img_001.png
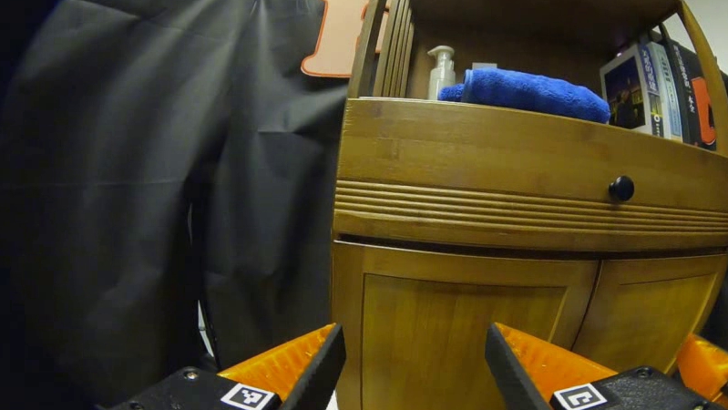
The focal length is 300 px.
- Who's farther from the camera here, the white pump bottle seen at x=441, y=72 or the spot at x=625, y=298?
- The white pump bottle seen at x=441, y=72 is further away.
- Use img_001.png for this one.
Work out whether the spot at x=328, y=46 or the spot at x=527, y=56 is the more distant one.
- The spot at x=328, y=46.
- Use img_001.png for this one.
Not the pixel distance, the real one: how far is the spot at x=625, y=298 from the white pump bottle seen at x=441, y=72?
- Around 19.2 inches.
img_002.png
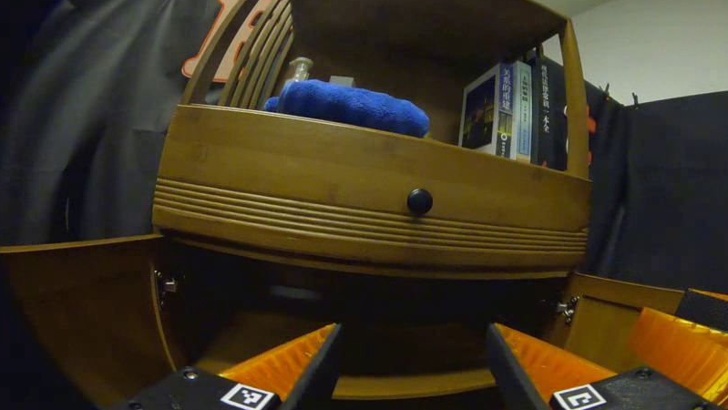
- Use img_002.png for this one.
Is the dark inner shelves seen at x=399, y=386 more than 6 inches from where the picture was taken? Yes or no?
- Yes
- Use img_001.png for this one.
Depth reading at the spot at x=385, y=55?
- Somewhere near 15.2 inches.
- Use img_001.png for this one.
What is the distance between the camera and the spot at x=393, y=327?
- I'd say 10.7 inches.
